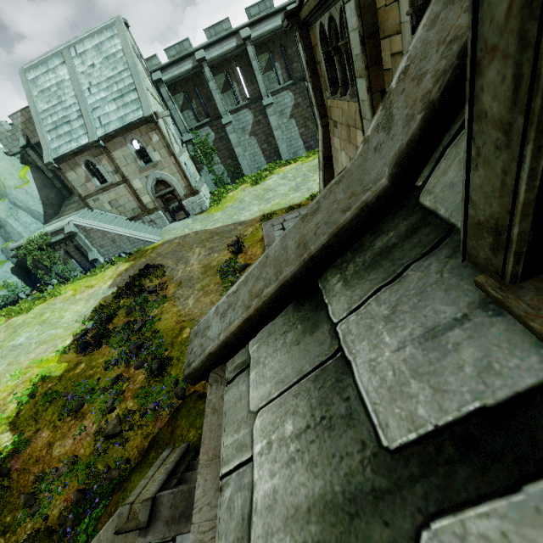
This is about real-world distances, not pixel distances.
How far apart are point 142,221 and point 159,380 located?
16.7 metres

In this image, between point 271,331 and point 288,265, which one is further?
point 271,331

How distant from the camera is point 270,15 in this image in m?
19.7

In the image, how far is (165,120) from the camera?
20719 mm

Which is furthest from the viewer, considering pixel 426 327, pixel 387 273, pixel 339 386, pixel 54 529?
pixel 54 529

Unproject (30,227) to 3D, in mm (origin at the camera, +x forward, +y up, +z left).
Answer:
(22609, 3639, 20101)

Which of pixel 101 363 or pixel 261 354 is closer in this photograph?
pixel 261 354

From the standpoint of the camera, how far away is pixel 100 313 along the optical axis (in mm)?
14883

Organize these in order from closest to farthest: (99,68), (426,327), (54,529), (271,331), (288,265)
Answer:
(426,327)
(288,265)
(271,331)
(54,529)
(99,68)

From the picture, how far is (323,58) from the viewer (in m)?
8.02

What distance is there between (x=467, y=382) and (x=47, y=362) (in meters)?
16.5

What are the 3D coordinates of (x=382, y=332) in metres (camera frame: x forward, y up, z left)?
(1.27, -0.28, -0.52)

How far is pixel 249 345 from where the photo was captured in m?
2.16

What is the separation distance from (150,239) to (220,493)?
71.4 ft

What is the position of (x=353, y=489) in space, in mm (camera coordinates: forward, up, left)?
(1022, -820, -308)

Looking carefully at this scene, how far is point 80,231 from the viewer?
20.0 m

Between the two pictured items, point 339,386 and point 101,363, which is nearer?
point 339,386

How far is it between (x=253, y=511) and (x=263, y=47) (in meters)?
26.8

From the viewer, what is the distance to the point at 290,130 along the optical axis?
939 inches

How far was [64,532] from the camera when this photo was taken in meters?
6.59

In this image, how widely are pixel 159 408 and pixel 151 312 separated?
18.3 ft

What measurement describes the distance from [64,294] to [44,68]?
16455 millimetres

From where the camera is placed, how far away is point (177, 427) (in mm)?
7613
